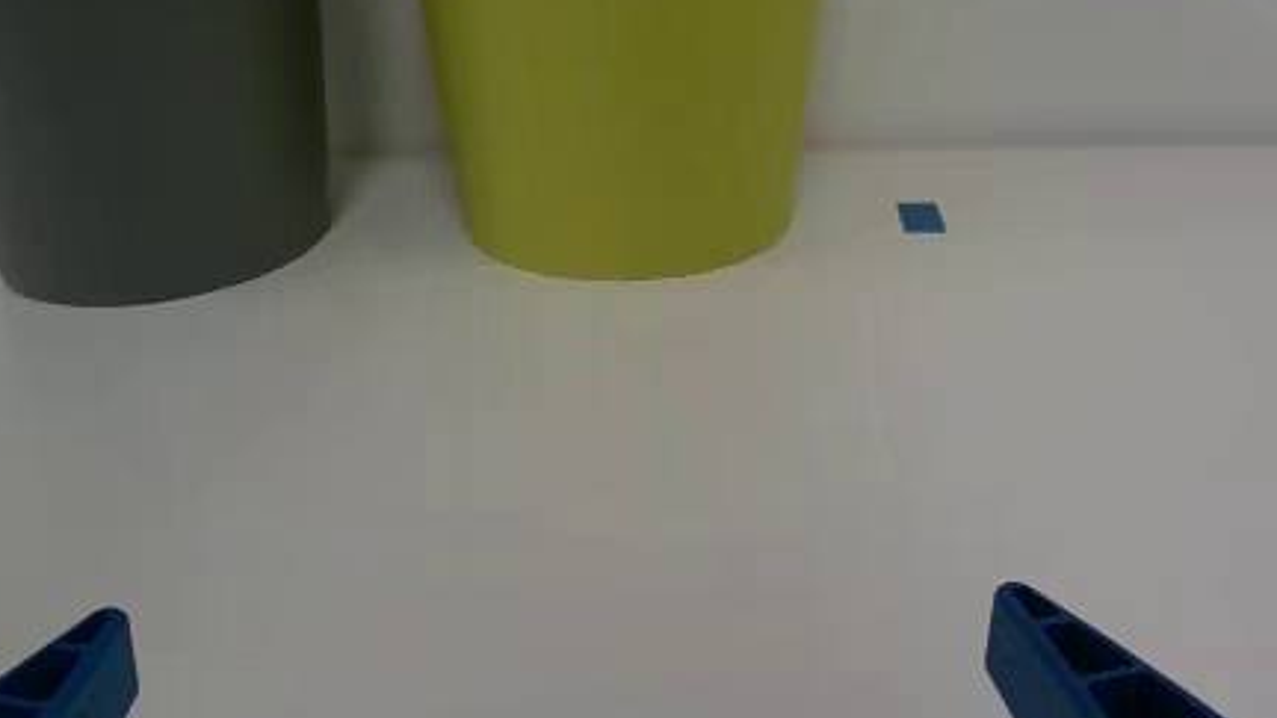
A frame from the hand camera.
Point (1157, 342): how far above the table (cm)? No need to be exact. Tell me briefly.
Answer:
Its height is 0 centimeters.
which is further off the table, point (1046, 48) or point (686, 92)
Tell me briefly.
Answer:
It's point (686, 92).
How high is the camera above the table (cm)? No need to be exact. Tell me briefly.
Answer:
It's 21 centimeters up.
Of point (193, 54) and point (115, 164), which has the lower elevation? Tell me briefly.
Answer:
It's point (115, 164).
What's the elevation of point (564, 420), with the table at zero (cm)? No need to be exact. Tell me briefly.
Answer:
It's 0 centimeters up.
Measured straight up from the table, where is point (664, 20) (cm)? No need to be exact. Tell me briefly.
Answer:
It's 11 centimeters up.
